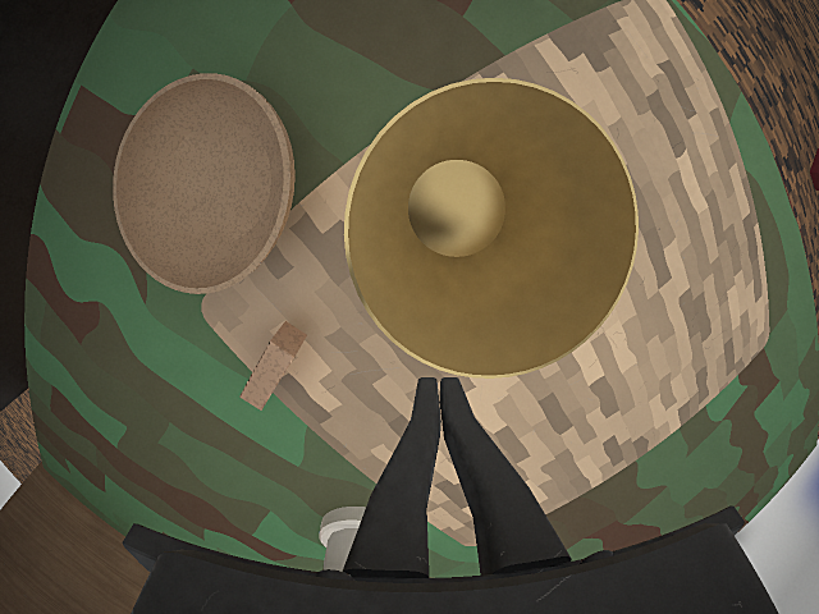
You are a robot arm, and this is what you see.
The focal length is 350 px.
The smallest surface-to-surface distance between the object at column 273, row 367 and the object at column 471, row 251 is 9.0 centimeters.
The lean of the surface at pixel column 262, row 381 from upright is 90 deg.
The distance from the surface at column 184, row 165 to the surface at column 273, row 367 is 14.5 centimeters.
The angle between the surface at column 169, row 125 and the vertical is 43 deg.
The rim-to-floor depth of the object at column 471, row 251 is 10.5 centimeters.
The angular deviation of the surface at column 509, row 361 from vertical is 5 deg.
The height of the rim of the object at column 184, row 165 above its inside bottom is 3.2 centimeters.
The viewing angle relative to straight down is 21 deg.
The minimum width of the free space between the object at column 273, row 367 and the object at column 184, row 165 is 4.1 centimeters.
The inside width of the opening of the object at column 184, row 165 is 12.0 centimeters.
